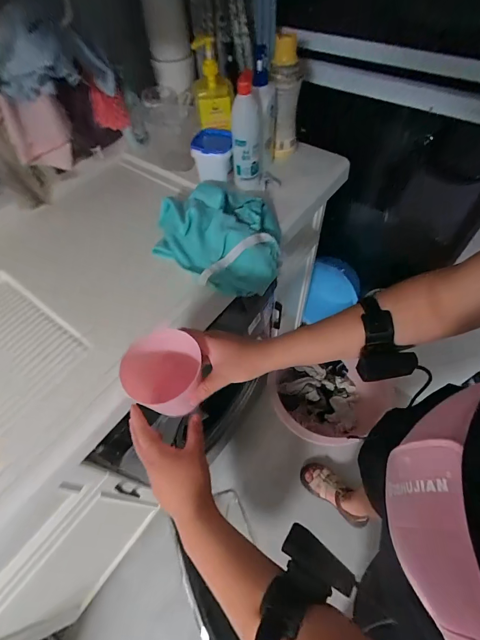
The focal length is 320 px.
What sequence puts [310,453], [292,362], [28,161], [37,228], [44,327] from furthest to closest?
1. [310,453]
2. [37,228]
3. [28,161]
4. [44,327]
5. [292,362]

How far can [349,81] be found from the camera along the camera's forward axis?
780 millimetres

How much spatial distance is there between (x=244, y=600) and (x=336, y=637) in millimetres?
83

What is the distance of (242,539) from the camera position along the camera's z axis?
1.140 feet

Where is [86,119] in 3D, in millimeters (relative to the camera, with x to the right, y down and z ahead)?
(-357, -467, 752)

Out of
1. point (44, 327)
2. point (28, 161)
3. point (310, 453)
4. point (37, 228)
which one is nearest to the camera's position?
point (44, 327)

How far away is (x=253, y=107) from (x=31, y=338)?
25.60 inches

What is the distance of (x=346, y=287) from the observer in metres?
1.389

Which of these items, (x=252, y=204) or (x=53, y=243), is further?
(x=53, y=243)

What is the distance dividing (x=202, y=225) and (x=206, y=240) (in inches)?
1.54

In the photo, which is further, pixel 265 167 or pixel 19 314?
pixel 265 167

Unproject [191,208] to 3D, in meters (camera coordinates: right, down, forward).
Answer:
(-0.106, -0.241, 0.701)

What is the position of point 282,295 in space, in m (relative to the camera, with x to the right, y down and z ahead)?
(0.154, -0.091, 1.173)

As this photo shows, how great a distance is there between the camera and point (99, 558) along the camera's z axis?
3.272 ft

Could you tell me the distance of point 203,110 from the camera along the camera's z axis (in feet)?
2.353

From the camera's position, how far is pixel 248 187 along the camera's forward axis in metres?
0.762

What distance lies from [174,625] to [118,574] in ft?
0.805

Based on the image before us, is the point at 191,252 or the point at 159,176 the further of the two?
the point at 159,176

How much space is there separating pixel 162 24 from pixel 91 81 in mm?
190

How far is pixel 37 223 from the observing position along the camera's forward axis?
800 mm

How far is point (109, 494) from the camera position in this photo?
2.498ft

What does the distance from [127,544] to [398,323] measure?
1.130 m

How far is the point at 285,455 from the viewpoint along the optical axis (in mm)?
1341
